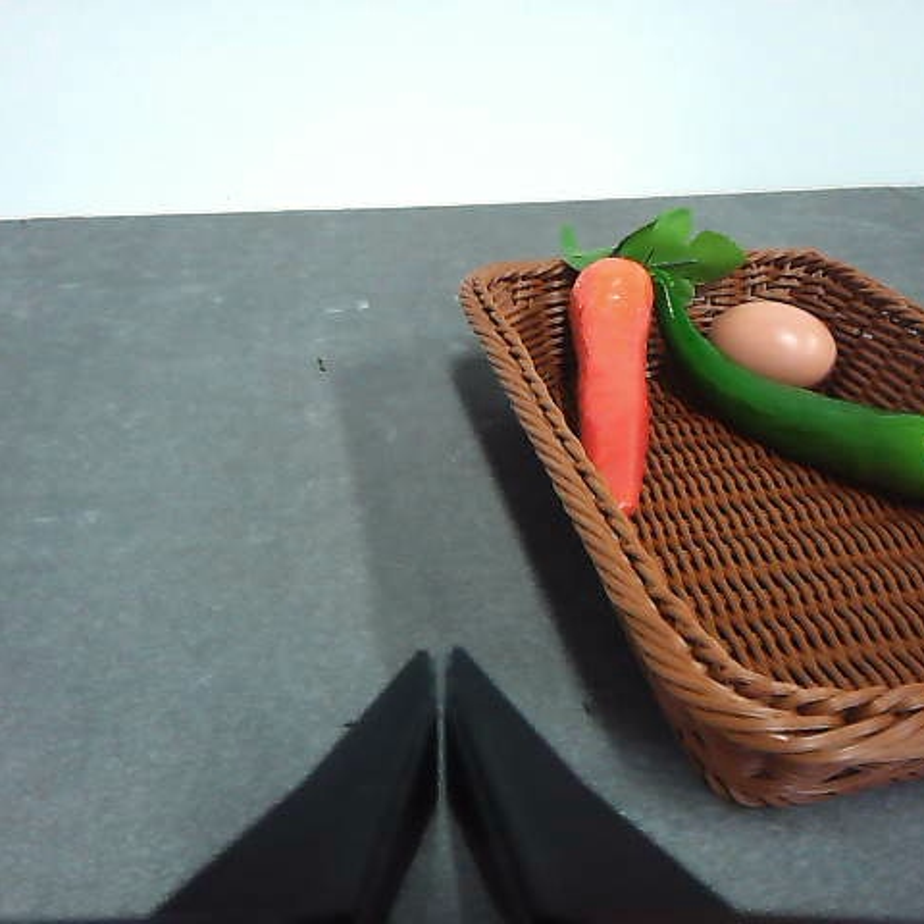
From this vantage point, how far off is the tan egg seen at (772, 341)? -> 15.9 inches
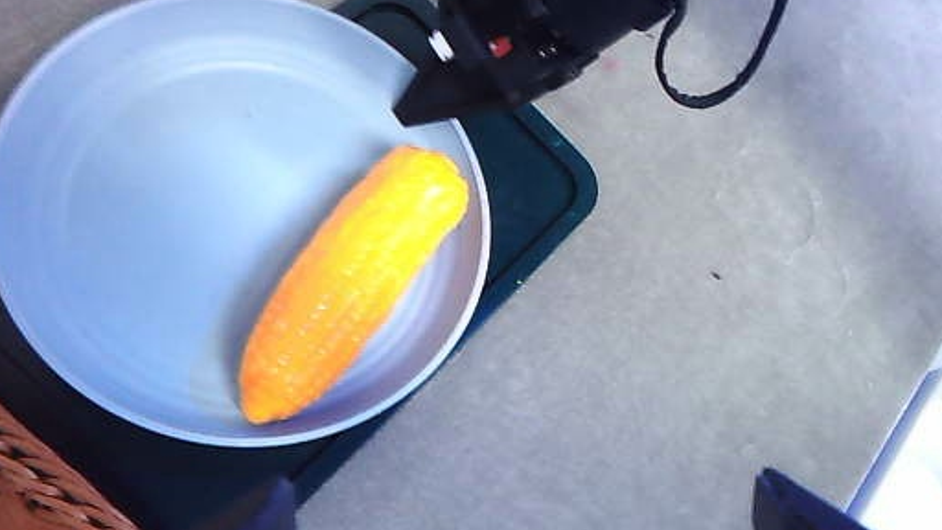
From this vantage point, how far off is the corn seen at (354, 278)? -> 13.4 inches
